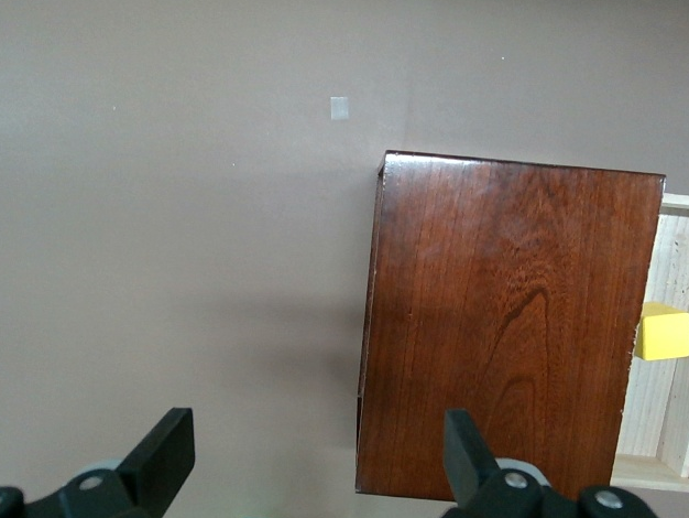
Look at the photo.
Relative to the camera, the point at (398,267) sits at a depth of 0.400 meters.
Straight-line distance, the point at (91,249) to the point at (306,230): 0.316 meters.
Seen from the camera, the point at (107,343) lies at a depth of 0.637 meters.
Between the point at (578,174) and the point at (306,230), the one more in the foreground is the point at (578,174).
